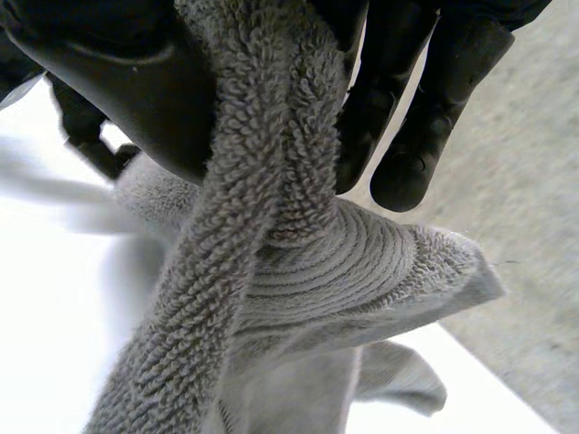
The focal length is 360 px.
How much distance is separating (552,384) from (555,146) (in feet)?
1.27

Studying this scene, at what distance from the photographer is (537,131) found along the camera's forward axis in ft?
1.93

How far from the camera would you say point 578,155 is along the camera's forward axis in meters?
0.56

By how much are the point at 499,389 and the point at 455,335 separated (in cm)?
10.5

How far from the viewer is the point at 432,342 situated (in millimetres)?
602

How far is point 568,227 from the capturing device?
1.873 ft

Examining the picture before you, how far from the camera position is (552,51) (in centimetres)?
57.4

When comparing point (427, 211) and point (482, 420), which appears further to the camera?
point (427, 211)

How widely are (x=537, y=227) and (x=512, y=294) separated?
0.12 m

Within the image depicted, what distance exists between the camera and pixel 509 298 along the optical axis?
2.022 ft

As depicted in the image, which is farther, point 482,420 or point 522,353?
point 522,353

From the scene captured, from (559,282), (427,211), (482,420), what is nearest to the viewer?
(482,420)

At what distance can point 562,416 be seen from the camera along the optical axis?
58.3 cm

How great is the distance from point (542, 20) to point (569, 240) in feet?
1.18

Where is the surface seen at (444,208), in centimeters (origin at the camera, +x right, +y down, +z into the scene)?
(28.8, -1.5, 66.9)

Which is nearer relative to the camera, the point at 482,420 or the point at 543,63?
the point at 482,420

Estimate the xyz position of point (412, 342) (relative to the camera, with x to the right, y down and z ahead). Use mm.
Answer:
(191, 195, 562)

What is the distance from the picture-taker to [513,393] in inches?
24.23

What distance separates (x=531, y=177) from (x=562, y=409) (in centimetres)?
37.9

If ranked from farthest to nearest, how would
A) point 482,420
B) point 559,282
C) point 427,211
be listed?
point 427,211
point 559,282
point 482,420

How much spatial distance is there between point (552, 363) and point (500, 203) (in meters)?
0.27

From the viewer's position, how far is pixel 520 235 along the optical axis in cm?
60.5

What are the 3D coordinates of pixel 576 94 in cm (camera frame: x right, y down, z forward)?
(44.9, -19.2, 56.0)
